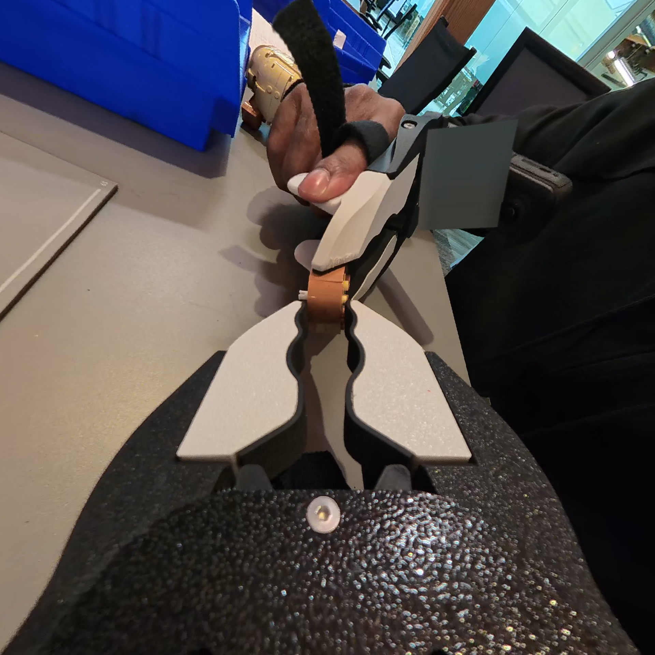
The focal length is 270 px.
Say the depth of the spot at 165,153.
[a] 0.214 m
[b] 0.120 m
Answer:
[a]
What's the distance from my viewpoint to the spot at 193,267?
[a] 0.176 m
[b] 0.122 m
Answer:
[a]
what is distance of the spot at 14,572 to the camera
[a] 0.088 m
[b] 0.060 m
Answer:
[a]
What is the distance between the camera and the spot at 335,213?
[a] 0.028 m
[b] 0.133 m
[c] 0.061 m
Answer:
[b]
What's the z-distance of the spot at 14,48 from the camera?
[a] 0.172 m
[b] 0.295 m
Answer:
[a]
At what distance from the camera does the spot at 583,430 appear?
[a] 0.193 m
[b] 0.094 m
Answer:
[a]
